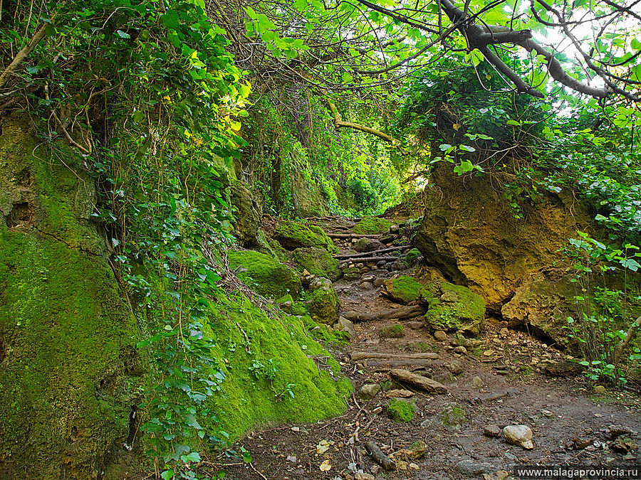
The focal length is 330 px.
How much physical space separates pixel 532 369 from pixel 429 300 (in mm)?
1584

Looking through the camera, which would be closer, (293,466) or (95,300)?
(95,300)

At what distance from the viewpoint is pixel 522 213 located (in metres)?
5.05

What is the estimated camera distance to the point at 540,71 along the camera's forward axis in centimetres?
263

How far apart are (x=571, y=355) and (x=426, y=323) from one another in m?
1.75

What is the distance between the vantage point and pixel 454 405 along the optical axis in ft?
10.4

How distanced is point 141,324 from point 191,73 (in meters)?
1.50

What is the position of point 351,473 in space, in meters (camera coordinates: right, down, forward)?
(0.22, 1.64, 2.34)

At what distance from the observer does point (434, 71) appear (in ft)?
16.8

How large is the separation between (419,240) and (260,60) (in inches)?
158

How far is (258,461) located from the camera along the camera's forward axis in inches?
92.4

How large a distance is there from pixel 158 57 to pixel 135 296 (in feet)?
4.65

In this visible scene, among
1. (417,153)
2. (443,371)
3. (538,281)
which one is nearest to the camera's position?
(443,371)

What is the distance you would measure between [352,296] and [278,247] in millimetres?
1874

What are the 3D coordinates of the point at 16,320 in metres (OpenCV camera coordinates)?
(-1.47, 0.39, 1.62)

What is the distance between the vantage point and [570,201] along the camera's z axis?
4793mm

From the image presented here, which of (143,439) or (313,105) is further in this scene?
(313,105)

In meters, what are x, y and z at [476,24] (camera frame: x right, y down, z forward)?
(0.99, -1.36, 2.11)

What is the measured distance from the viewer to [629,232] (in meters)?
4.19

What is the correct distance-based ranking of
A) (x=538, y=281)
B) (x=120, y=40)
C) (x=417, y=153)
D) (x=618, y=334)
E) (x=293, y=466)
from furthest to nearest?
(x=417, y=153) → (x=538, y=281) → (x=618, y=334) → (x=293, y=466) → (x=120, y=40)

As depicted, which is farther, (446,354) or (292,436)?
(446,354)

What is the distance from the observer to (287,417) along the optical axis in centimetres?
289

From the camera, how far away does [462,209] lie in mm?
5445
